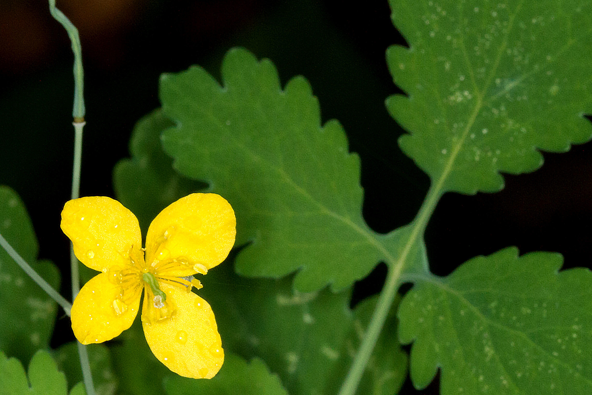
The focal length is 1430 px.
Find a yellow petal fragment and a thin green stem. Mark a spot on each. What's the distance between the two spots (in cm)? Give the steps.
Yellow petal fragment: at (187, 337), depth ≈ 17.9 cm
Thin green stem: at (76, 264), depth ≈ 18.5 cm
Gap across the image ≈ 1.7 cm
Depth gap = 18.5 − 17.9 = 0.6 cm
Distance = √(gap across the image² + depth gap²) = √(1.7² + 0.6²) = 1.8 cm
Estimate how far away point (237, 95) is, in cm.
19.1
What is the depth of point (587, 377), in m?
0.184
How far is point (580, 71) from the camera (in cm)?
18.5
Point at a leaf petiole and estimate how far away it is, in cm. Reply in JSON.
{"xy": [377, 322], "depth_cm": 19.4}
